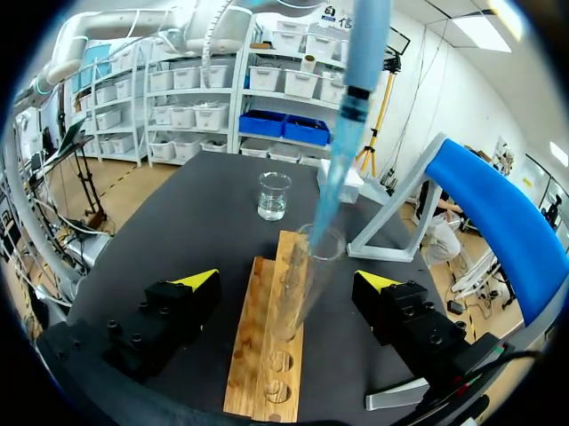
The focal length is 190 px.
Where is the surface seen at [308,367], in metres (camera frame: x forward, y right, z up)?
(0.171, 0.025, -0.203)

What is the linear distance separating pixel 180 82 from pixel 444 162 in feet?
7.19

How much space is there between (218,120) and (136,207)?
1141mm

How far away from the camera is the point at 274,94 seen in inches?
58.02

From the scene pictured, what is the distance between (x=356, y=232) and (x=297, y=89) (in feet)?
4.74

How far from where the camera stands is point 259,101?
1971 millimetres

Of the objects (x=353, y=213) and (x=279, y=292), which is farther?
(x=353, y=213)

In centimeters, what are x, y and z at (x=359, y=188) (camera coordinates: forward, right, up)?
(47.3, 18.9, 5.0)

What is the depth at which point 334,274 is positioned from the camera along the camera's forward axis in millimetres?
306

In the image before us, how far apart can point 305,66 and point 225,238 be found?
149.7 cm

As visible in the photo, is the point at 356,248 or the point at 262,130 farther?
the point at 262,130

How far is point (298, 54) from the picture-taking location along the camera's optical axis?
4.009 ft

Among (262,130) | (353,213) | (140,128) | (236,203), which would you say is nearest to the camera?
(236,203)

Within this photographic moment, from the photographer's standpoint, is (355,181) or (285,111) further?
(285,111)

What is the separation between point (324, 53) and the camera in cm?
122.7

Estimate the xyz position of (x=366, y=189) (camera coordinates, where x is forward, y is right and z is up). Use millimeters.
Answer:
(501, 223, 51)

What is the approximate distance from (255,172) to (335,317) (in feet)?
1.47

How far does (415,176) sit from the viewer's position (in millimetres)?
236

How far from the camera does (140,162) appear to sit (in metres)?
1.91

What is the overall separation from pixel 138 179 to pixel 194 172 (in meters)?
1.91

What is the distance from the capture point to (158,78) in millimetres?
1290

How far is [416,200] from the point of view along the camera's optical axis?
2.31 meters

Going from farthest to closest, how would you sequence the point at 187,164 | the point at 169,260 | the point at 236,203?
the point at 187,164 → the point at 236,203 → the point at 169,260
